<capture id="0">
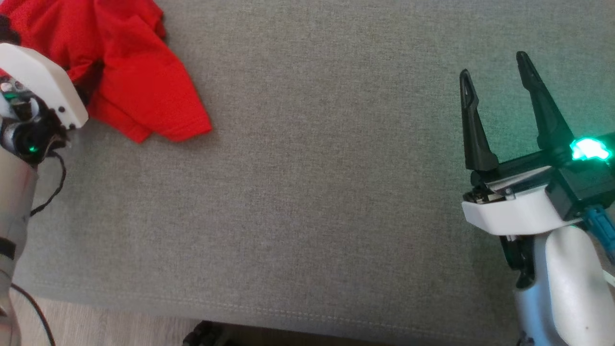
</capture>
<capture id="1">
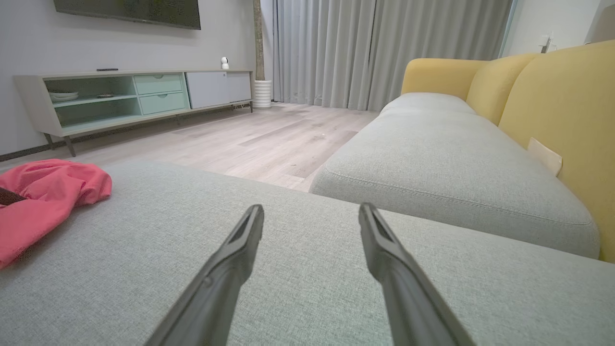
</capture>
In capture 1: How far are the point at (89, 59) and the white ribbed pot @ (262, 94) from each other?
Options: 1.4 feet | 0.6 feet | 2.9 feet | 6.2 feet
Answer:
6.2 feet
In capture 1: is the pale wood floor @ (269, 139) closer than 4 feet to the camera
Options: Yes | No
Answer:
No
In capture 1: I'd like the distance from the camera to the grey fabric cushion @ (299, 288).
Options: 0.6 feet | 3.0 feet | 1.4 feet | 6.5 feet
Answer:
0.6 feet
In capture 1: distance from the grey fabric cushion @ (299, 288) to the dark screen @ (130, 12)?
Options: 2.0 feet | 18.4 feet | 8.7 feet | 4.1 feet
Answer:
8.7 feet
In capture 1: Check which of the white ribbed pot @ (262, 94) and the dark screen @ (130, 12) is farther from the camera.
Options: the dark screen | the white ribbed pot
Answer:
the white ribbed pot
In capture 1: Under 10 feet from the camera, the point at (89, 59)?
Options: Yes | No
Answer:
Yes
